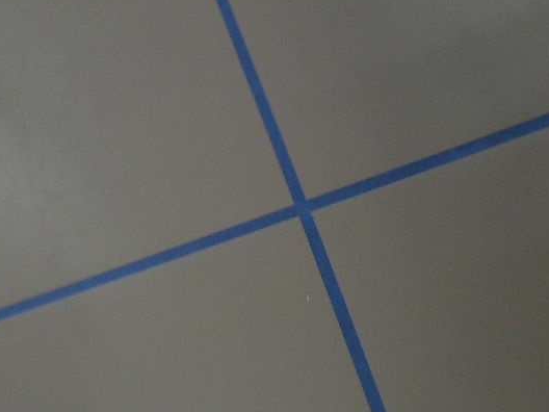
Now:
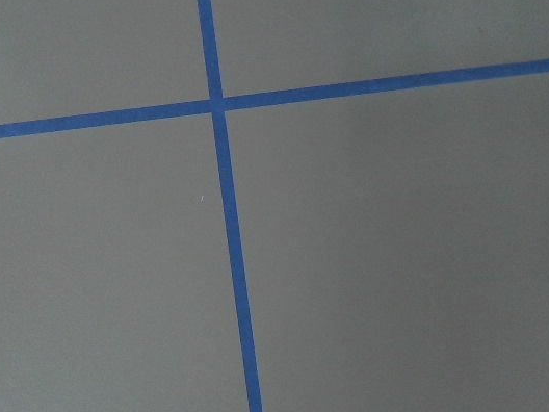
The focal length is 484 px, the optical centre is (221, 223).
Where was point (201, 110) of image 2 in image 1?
[288, 216]
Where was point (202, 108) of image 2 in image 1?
[289, 214]
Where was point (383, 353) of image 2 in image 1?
out of view
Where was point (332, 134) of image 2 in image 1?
[423, 209]
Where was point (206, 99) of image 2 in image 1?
[291, 205]
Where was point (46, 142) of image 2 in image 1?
[157, 274]
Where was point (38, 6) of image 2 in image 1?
[133, 161]
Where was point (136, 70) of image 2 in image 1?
[223, 194]
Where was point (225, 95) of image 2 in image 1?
[307, 197]
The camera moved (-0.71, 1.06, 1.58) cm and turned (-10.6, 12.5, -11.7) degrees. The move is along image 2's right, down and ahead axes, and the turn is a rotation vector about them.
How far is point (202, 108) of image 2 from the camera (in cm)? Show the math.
Same point in image 1: (289, 214)
Lens distortion: small
With the camera's turn undone = (289, 214) rotated by (10.6, -12.5, 11.7) degrees = (193, 127)
Parallax in y = 127 - 108 = 19 px
Pixels from centre = 127 - 223 = -96 px
Depth = (focal length × move down - pixels from centre × move ahead) / parallax = (484 × 1.06 - (-96) × 1.58) / 19 = (513.04 - (-151.68)) / 19 = 664.72 / 19 = 35.0 cm
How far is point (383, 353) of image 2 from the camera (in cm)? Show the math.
Same point in image 1: out of view, so can't triangulate
Estimated depth ≈ 36.8 cm
